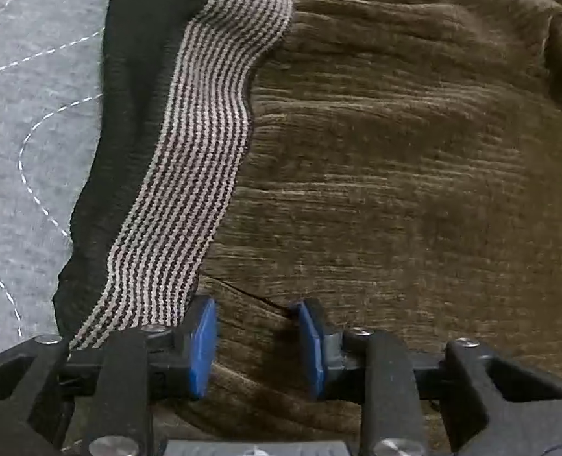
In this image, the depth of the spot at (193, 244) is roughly 6.1 inches.
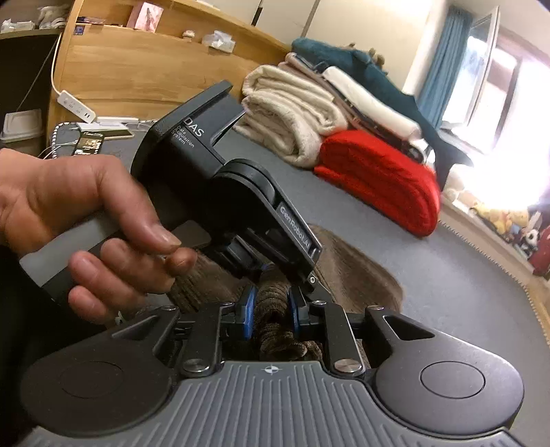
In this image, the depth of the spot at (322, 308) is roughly 3.7 inches.
